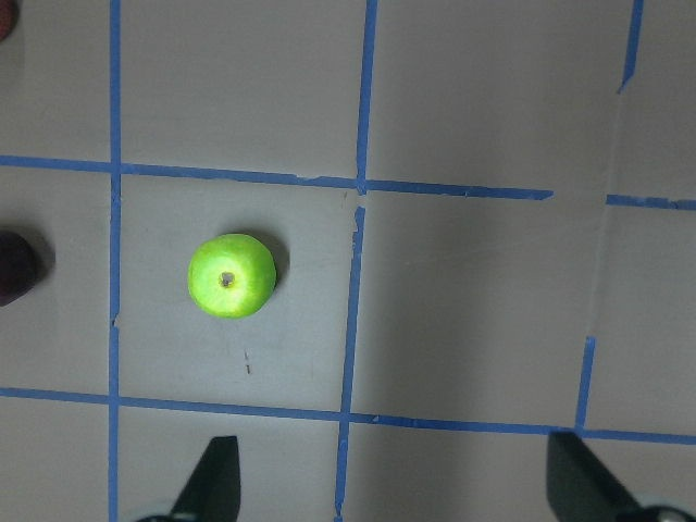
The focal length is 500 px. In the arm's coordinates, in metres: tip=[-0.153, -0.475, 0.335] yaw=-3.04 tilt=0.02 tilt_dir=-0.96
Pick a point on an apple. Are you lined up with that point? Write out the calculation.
Apple: at (233, 266)
Going straight down, the gripper lands at: (370, 288)
Gap right in the image ≈ -0.117 m
Gap up in the image ≈ 0.032 m
Image right, in the arm's axes = (cos(yaw), sin(yaw)) = (cos(-3.04), sin(-3.04)) = (-0.995, -0.101)
Image up, in the arm's axes = (-sin(yaw), cos(yaw)) = (0.101, -0.995)
Move = gap right × image right + gap up × image up = -0.117 × (-0.995, -0.101) + 0.032 × (0.101, -0.995) = (0.120, -0.020) m
Target = tip + move = (-0.153, -0.475) + (0.120, -0.020) = (-0.033, -0.495) m
Distance to move = √(0.120² + (-0.020)²) = 0.122 m
Lined up (within 0.02 m)? 0.122 ≥ 0.02, so no
